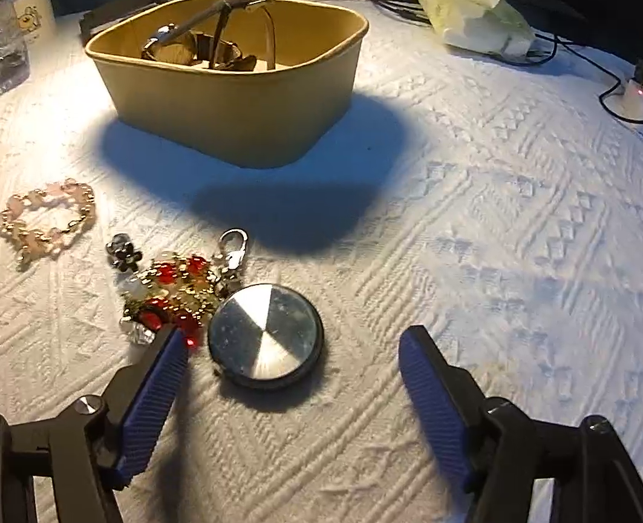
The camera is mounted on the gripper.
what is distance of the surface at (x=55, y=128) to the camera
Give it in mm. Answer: 204 millimeters
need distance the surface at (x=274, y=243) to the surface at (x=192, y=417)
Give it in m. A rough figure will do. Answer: 0.08 meters
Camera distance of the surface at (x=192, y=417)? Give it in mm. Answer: 108 millimeters
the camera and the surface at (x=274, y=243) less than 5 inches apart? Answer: no
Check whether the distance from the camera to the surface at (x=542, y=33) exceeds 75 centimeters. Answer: no
